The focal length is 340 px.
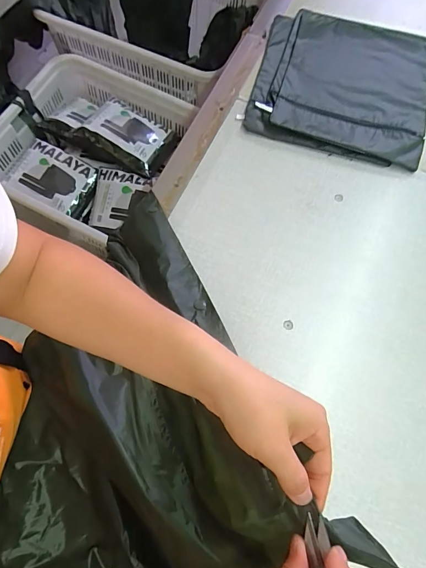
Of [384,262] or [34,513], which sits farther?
[384,262]

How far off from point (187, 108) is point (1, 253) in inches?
45.05

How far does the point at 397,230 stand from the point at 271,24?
502 millimetres

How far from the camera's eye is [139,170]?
1.174 meters

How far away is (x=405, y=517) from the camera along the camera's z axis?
42.0 centimetres

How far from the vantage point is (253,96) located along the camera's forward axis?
0.660m

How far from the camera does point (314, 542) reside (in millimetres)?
224

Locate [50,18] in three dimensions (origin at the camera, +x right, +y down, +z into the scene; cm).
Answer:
(-57.6, -92.8, 127.0)

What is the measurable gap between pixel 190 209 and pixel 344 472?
43.8 cm

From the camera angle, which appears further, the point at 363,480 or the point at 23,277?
the point at 363,480

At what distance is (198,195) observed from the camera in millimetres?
575

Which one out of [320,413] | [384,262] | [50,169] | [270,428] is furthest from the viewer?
[50,169]

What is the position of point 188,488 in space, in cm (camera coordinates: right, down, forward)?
(-2.4, 20.3, 32.1)

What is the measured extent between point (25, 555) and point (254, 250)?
19.34 inches

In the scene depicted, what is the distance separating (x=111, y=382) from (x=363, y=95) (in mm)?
693

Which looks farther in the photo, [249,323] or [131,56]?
[131,56]

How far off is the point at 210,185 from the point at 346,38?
464 millimetres

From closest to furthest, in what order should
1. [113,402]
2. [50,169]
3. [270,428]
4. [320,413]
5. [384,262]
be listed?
[270,428] → [320,413] → [113,402] → [384,262] → [50,169]

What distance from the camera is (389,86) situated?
0.711 m

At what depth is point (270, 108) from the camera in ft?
2.107

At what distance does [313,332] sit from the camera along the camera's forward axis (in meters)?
0.505

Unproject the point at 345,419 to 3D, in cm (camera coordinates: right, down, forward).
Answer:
(17.9, 18.6, 46.2)

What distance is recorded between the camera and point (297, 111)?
65.5 centimetres
